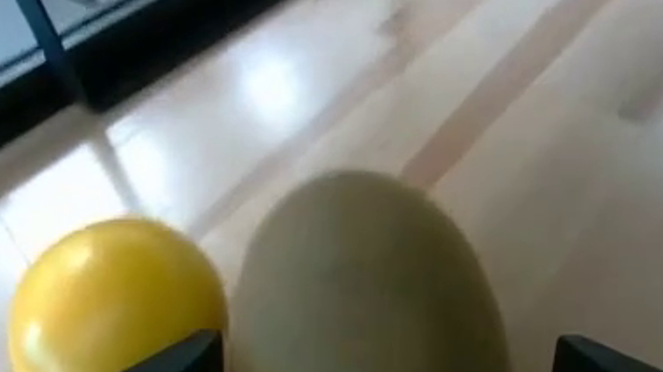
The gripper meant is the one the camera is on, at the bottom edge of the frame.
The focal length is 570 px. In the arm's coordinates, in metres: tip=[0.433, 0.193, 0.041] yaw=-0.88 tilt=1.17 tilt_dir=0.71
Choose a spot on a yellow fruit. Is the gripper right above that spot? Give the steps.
Yellow fruit: at (111, 308)
Spot straight below the gripper: (394, 369)
Error right in the picture ≈ -0.051 m
Error up in the picture ≈ 0.004 m
Picture right, in the arm's axes = (cos(yaw), sin(yaw)) = (cos(-0.88), sin(-0.88)) = (0.637, -0.771)
Picture up, in the arm's axes = (-sin(yaw), cos(yaw)) = (0.771, 0.637)
Move = error right × picture right + error up × picture up = -0.051 × (0.637, -0.771) + 0.004 × (0.771, 0.637) = (-0.029, 0.042) m
Target = tip + move = (0.433, 0.193) + (-0.029, 0.042) = (0.404, 0.235) m
Length of the move = √((-0.029)² + 0.042²) = 0.051 m
Lined up (within 0.02 m)? 0.051 ≥ 0.02, so no
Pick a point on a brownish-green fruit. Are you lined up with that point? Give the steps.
Brownish-green fruit: at (373, 362)
Spot straight below the gripper: (394, 369)
Error right in the picture ≈ -0.004 m
Error up in the picture ≈ -0.015 m
Picture right, in the arm's axes = (cos(yaw), sin(yaw)) = (cos(-0.88), sin(-0.88)) = (0.637, -0.771)
Picture up, in the arm's axes = (-sin(yaw), cos(yaw)) = (0.771, 0.637)
Move = error right × picture right + error up × picture up = -0.004 × (0.637, -0.771) + (-0.015) × (0.771, 0.637) = (-0.014, -0.006) m
Target = tip + move = (0.433, 0.193) + (-0.014, -0.006) = (0.419, 0.187) m
Length of the move = √((-0.014)² + (-0.006)²) = 0.015 m
Lined up (within 0.02 m)? 0.015 < 0.02, so yes
